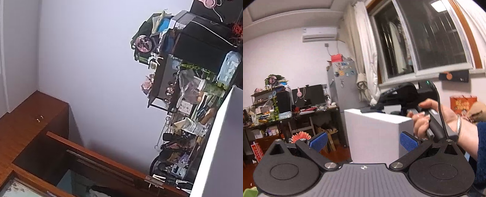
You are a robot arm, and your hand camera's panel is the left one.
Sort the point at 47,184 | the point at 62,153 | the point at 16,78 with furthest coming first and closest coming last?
the point at 62,153 → the point at 16,78 → the point at 47,184

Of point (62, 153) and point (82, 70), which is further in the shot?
point (62, 153)

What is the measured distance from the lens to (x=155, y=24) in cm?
196.7

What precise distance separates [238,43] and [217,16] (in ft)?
1.029

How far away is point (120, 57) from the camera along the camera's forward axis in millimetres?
2455

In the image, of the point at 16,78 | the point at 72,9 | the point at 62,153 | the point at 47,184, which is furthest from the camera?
the point at 62,153

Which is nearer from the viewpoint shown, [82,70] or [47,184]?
[47,184]

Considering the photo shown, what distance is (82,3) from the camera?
7.805ft

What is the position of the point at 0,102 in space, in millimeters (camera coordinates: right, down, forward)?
(-1244, -9, 2667)

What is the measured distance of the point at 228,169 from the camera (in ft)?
0.581

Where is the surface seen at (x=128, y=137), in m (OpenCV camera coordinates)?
(0.074, 0.398, 2.865)

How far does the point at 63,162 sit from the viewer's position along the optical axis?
10.713 ft

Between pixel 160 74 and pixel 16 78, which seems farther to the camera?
pixel 16 78

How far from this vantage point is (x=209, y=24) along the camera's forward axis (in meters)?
1.819

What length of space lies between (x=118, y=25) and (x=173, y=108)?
0.858 meters

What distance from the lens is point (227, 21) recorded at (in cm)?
177.4

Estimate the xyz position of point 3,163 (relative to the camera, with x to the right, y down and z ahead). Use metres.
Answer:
(-1.085, 0.524, 2.288)

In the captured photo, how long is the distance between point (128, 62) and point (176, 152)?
0.906 m

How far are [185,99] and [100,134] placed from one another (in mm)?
1173

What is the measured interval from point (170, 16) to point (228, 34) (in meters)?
0.433

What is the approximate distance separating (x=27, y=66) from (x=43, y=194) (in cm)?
135.3

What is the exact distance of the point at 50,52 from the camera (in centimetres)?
282.4

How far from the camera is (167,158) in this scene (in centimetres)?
246.0
